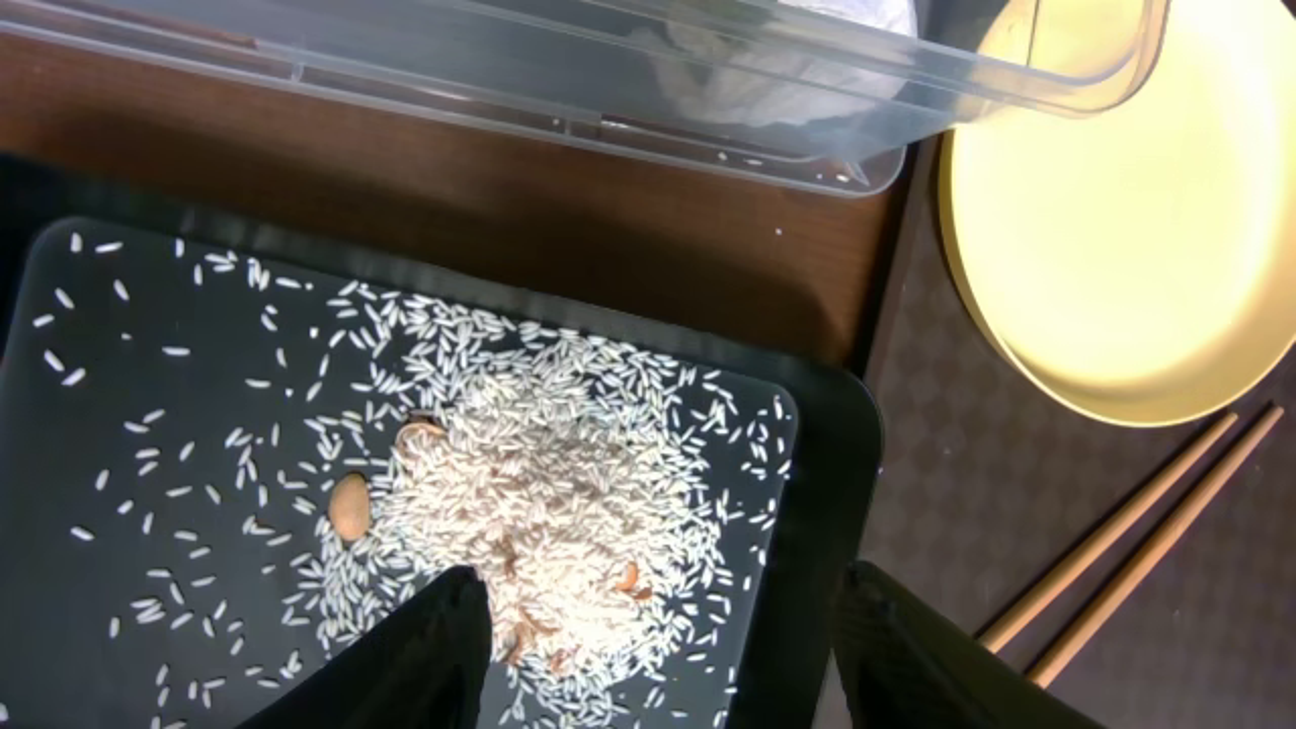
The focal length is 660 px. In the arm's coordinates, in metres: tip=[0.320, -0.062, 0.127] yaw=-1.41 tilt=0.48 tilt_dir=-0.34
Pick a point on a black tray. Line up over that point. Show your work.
Black tray: at (43, 195)
Going straight down, the gripper lands at: (556, 452)
Error right in the image: about -0.139 m
Error up in the image: about 0.075 m
Image right, in the arm's axes = (cos(yaw), sin(yaw)) = (cos(-1.41), sin(-1.41)) = (0.160, -0.987)
Image up, in the arm's axes = (-sin(yaw), cos(yaw)) = (0.987, 0.160)
Move = error right * image right + error up * image up = -0.139 * (0.160, -0.987) + 0.075 * (0.987, 0.160) = (0.052, 0.149) m
Target = tip + move = (0.320, -0.062) + (0.052, 0.149) = (0.372, 0.087) m
Distance to move = sqrt(0.052^2 + 0.149^2) = 0.158 m
Lined up already (within 0.02 m)? 0.158 >= 0.02, so no
